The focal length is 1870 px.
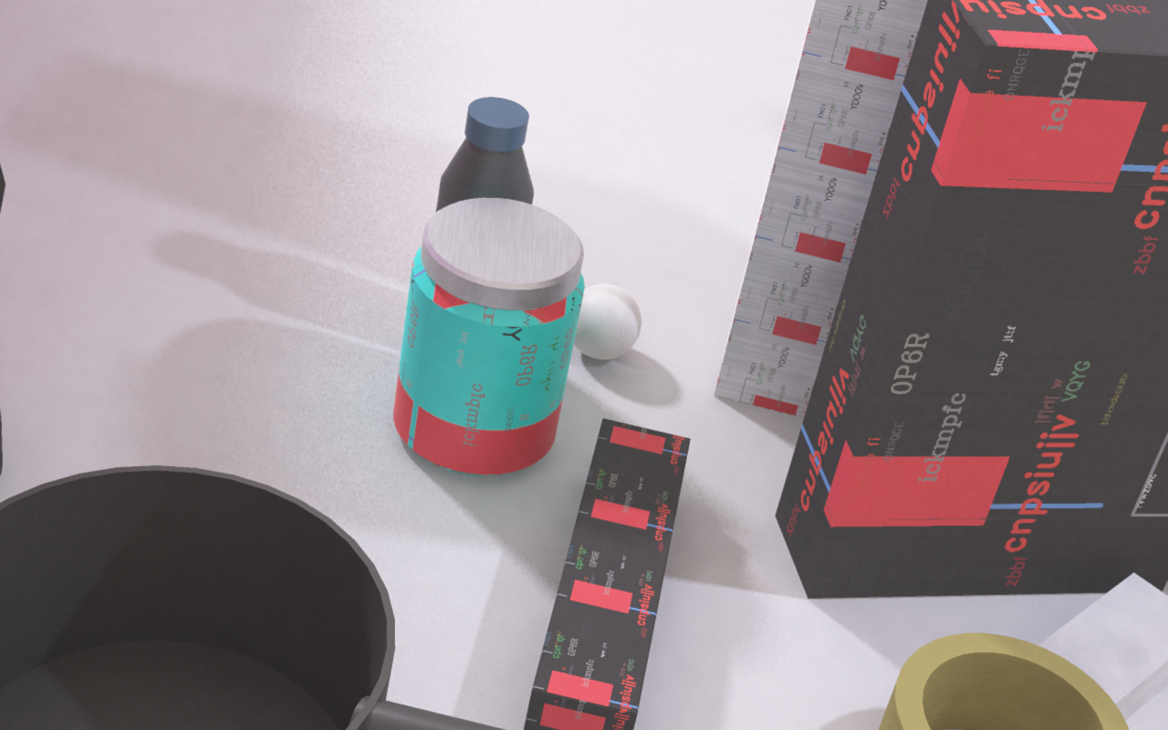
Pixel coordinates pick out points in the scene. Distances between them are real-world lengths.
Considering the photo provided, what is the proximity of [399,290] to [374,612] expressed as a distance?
341 millimetres

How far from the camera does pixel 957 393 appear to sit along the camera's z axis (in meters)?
0.805

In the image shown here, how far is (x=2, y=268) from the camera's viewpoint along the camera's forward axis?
3.186 ft

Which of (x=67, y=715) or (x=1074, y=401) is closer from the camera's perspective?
(x=67, y=715)

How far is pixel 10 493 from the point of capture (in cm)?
83.9

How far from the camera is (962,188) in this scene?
0.737 metres

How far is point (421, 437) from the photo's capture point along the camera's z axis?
890 millimetres

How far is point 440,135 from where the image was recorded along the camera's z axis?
3.781ft

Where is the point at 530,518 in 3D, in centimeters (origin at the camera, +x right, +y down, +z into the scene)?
(-2.5, 7.3, 88.2)

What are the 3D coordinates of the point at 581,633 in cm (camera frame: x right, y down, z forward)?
(-0.1, 11.1, 77.3)

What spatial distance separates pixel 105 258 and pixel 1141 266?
20.95 inches

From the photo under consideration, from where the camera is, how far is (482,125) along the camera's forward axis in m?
0.893

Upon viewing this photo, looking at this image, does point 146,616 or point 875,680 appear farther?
point 875,680

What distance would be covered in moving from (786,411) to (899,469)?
157 mm

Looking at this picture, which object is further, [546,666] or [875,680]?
[875,680]

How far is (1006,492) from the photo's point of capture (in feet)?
2.784

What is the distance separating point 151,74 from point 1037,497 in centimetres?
61.2

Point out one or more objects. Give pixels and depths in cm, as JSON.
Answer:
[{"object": "jar", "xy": [488, 336], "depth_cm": 84.3}, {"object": "box", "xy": [610, 583], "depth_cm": 80.0}]
